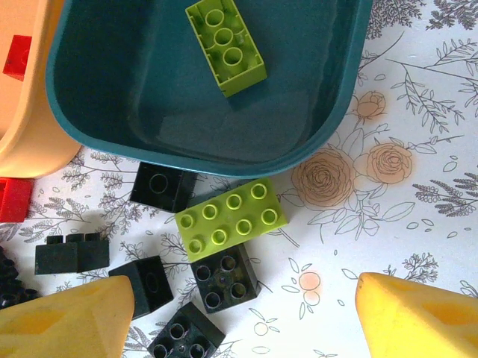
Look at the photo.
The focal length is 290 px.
Vertical direction of the lime brick located at <231, 218> from the teal tub located at <112, 112> in the frame: down
to get centred horizontally in the frame, the teal tub located at <112, 112> needs to go right.
If the robot picked up the lime brick located at <231, 218>, it would carry it to the teal tub located at <112, 112> by moving it to the left in the frame.
